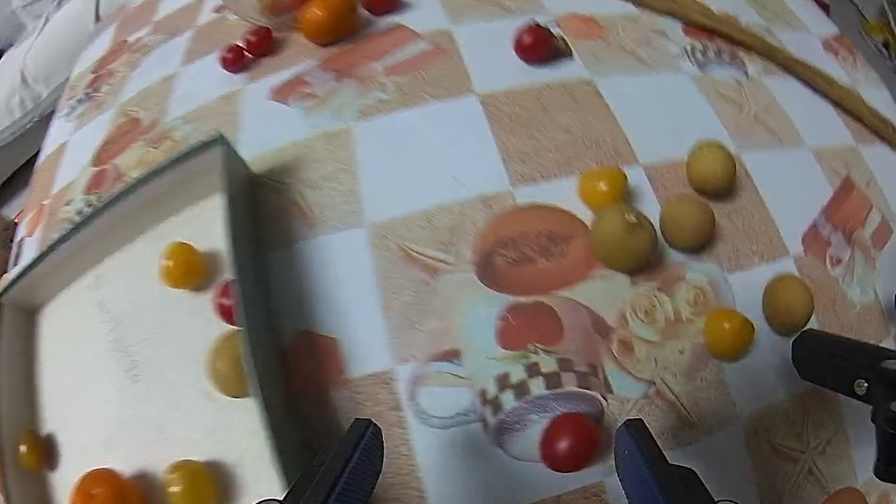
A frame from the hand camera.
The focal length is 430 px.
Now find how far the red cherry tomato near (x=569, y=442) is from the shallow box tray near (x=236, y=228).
A string stretched from the shallow box tray to the red cherry tomato would measure 15.2cm.

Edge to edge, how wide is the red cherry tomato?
The estimated width of the red cherry tomato is 2.2cm.

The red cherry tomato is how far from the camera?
The distance between the lens and the red cherry tomato is 14.0cm.

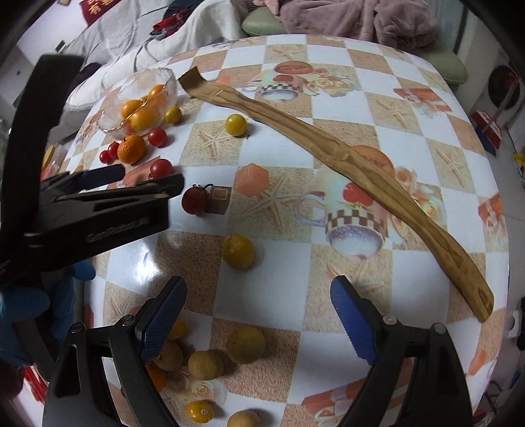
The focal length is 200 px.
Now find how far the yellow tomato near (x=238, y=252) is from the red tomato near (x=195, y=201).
A string stretched from the red tomato near (x=195, y=201) to the yellow tomato near (x=238, y=252) would measure 5.4cm.

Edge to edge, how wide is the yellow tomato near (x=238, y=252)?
The estimated width of the yellow tomato near (x=238, y=252) is 2.3cm.

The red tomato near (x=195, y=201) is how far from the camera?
The distance between the lens and the red tomato near (x=195, y=201) is 15.2cm.

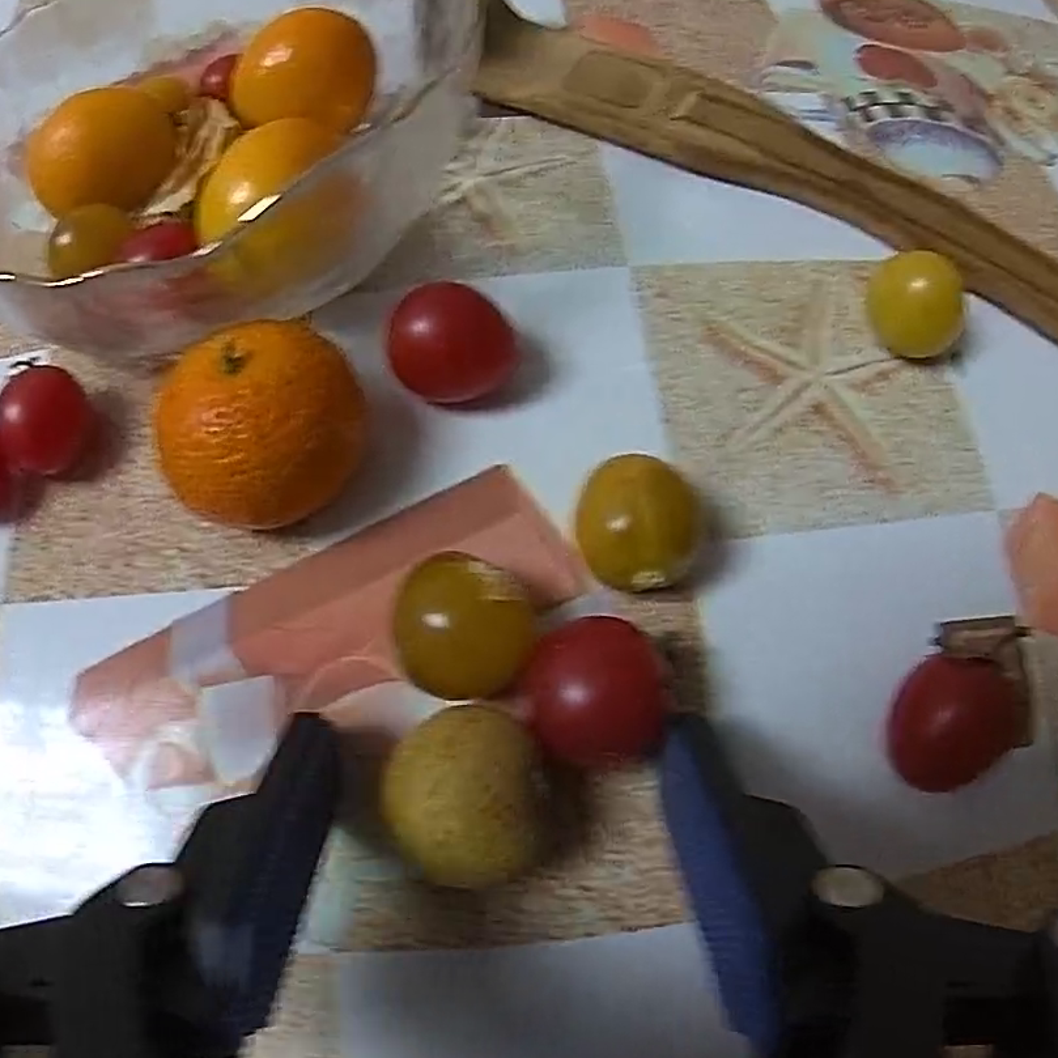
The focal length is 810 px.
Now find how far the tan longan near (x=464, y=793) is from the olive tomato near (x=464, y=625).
A string stretched from the olive tomato near (x=464, y=625) to the tan longan would measure 2.5cm.

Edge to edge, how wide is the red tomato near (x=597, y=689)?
The estimated width of the red tomato near (x=597, y=689) is 2.2cm.

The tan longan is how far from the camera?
The distance between the lens and the tan longan is 10.4cm.

